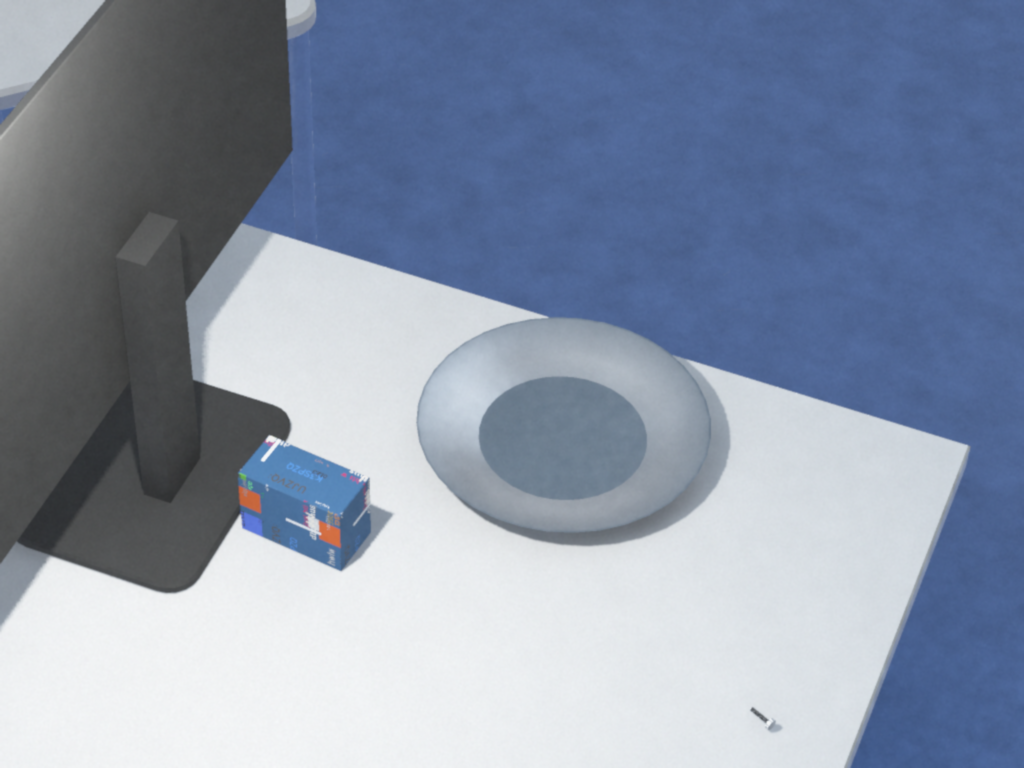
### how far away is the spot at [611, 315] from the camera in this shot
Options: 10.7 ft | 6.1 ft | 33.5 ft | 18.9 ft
10.7 ft

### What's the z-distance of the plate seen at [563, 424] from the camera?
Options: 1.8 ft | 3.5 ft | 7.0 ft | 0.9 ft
7.0 ft

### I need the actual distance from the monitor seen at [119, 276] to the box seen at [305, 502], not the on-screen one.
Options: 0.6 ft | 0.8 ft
0.8 ft

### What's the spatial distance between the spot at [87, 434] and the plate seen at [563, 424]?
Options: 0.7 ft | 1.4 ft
1.4 ft

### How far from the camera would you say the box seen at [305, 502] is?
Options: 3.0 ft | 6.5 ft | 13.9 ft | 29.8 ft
6.5 ft

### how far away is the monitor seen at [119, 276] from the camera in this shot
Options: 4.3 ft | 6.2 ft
6.2 ft

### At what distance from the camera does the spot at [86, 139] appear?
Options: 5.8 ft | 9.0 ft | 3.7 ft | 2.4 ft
5.8 ft

